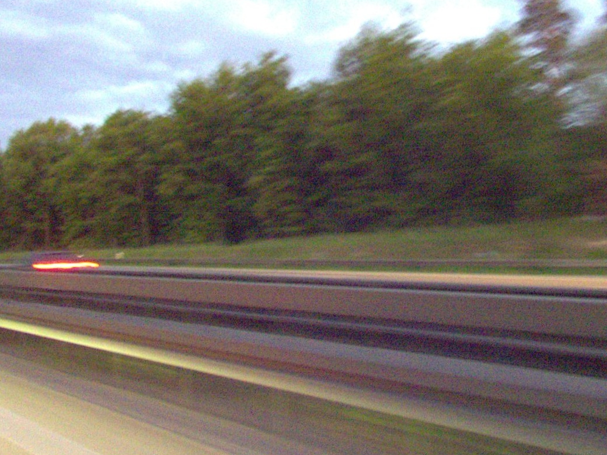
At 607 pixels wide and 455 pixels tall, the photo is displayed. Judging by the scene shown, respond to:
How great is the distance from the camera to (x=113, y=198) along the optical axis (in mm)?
82070

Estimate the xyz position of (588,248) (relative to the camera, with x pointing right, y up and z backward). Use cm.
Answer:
(1511, -106, -2989)

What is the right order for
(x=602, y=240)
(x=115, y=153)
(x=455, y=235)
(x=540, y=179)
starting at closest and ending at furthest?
(x=602, y=240)
(x=455, y=235)
(x=540, y=179)
(x=115, y=153)

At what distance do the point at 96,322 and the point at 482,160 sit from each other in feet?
124

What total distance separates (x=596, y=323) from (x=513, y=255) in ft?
103

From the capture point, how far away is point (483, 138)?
4164 cm

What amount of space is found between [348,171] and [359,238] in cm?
705

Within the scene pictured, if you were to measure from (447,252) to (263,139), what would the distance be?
80.4ft

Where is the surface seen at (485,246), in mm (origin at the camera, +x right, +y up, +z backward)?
(10874, -1106, -34057)

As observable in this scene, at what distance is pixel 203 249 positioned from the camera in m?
55.7

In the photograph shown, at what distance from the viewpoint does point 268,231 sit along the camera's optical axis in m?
57.6

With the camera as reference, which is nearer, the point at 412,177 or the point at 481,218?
the point at 481,218

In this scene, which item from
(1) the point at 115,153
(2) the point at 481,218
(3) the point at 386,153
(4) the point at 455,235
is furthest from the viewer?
(1) the point at 115,153

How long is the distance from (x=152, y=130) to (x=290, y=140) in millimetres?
20476

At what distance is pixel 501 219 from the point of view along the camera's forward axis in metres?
39.7

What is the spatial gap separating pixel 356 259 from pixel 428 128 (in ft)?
42.9

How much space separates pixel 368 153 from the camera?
4554cm

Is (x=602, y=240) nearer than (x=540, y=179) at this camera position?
Yes

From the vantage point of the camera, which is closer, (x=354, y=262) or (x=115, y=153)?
(x=354, y=262)

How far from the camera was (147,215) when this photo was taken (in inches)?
2962

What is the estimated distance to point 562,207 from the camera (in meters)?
43.6

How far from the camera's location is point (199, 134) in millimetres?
64976

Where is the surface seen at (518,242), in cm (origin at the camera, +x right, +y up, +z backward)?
(1243, -85, -3276)
